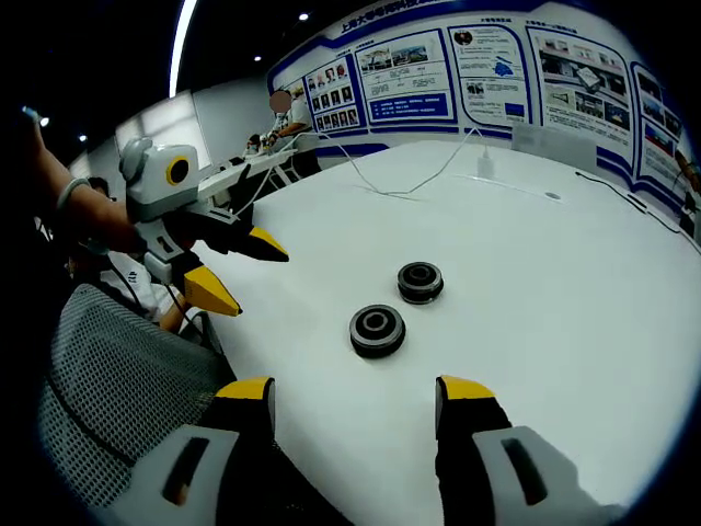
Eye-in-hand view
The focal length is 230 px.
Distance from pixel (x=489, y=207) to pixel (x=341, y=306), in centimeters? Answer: Roughly 30.9cm.
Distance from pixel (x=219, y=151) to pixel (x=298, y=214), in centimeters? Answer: Roughly 417.5cm.
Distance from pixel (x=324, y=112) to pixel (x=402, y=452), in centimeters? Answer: Roughly 366.0cm.
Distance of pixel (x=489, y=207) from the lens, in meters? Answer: 0.344m from the camera.
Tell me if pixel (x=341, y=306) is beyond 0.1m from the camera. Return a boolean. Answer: True
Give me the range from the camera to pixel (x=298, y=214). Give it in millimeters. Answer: Somewhere near 458mm.
